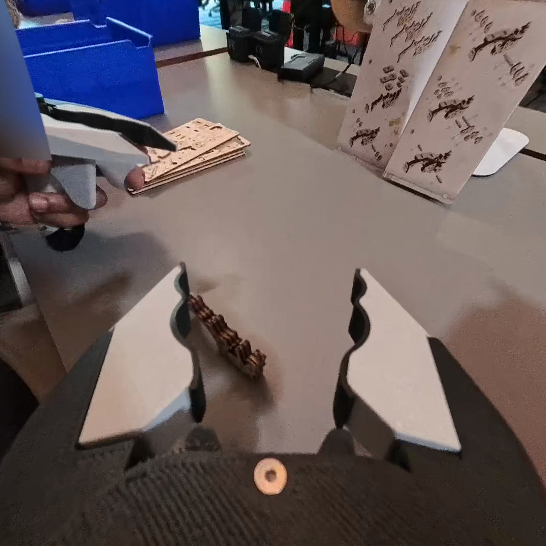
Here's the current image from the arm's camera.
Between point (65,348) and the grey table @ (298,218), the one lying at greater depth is the grey table @ (298,218).
